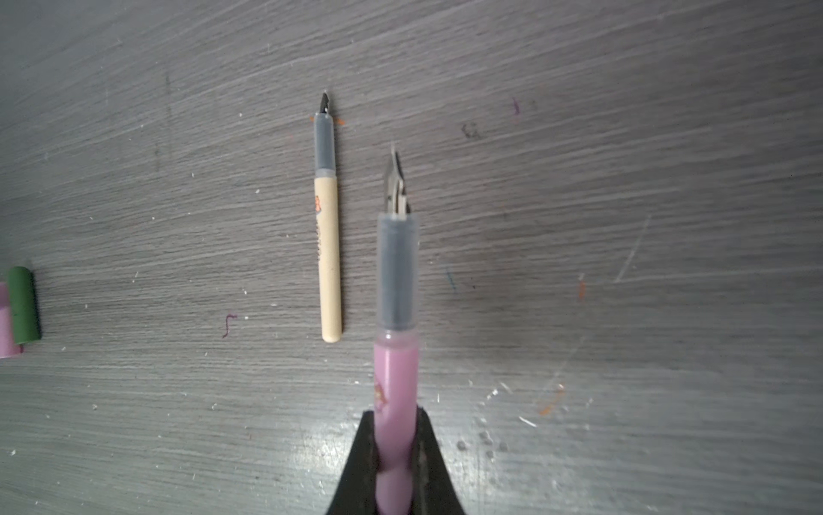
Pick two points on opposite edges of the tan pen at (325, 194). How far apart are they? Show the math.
Actual size ≈ 12.1 cm
Opposite edges: (321, 97), (333, 342)
Apparent size = sqrt((333 - 321)^2 + (342 - 97)^2) = 245 px
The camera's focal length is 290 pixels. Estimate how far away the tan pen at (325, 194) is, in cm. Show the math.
Distance = focal length * actual size / apparent size = 290 * 12.1 / 245 = 14.3 cm
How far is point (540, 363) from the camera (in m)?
0.129
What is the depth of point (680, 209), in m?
0.115
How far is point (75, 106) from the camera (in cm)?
22.5
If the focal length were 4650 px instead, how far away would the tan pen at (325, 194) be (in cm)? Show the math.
Distance = focal length * actual size / apparent size = 4650 * 12.1 / 245 = 229.7 cm
